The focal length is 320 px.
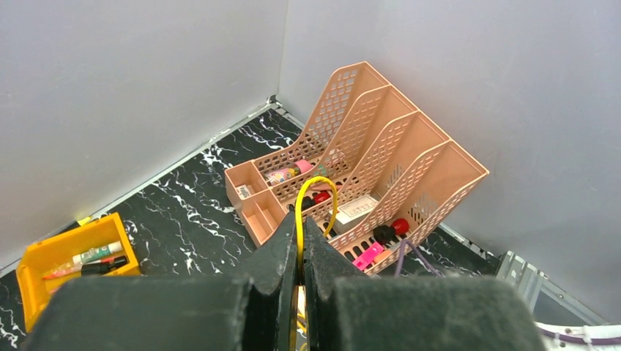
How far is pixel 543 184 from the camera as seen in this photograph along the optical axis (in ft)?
1.95

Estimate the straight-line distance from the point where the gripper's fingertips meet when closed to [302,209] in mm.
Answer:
536

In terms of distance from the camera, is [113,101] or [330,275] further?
[113,101]

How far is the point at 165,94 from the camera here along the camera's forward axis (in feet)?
2.12

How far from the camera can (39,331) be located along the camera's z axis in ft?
0.10

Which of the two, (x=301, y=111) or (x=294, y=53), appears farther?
(x=301, y=111)

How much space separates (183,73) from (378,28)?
1.343ft

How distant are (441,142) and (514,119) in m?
0.14

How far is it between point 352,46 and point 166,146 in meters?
0.48

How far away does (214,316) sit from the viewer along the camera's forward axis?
0.03m

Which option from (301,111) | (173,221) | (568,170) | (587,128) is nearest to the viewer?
(587,128)

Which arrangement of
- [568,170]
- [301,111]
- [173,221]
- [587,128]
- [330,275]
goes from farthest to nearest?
[301,111] > [173,221] > [568,170] > [587,128] > [330,275]

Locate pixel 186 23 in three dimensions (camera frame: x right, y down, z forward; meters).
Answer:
(-0.222, -0.292, 0.589)

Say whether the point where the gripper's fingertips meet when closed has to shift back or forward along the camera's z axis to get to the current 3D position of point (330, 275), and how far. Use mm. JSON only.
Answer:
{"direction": "back", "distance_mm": 74}

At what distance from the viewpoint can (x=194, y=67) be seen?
0.67 m

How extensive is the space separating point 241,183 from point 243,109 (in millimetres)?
262

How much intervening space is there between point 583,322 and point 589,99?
49.5 cm

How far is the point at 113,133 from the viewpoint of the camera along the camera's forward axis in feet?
1.98

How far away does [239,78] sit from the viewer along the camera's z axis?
0.80 m

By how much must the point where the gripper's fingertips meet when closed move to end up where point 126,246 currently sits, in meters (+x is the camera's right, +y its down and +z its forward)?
(-0.307, 0.100, 0.396)

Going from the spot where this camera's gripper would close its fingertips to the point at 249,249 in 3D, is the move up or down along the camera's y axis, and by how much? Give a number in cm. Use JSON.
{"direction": "down", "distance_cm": 13.0}

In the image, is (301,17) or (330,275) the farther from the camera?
(301,17)

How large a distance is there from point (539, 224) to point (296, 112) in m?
0.66

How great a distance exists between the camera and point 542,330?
0.41 metres

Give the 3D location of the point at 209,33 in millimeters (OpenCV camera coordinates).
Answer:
(-195, -296, 641)

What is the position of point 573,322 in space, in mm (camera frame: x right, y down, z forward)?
(570, 307, 665)

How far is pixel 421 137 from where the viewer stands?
1.962ft
